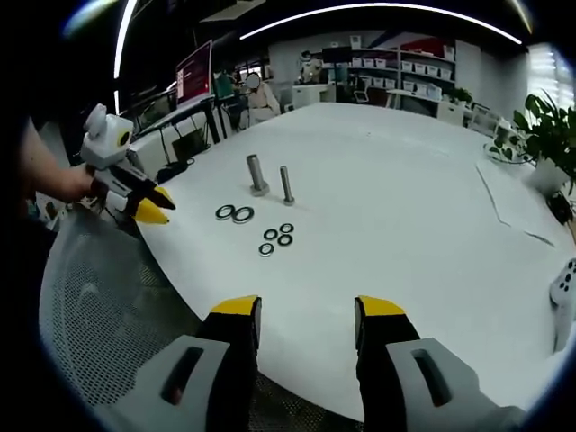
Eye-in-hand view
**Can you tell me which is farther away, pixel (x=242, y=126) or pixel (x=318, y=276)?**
pixel (x=242, y=126)

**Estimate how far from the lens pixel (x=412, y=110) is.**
11.1 ft

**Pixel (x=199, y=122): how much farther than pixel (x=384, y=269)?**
4.9 ft

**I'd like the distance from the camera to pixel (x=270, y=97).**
6.8 ft

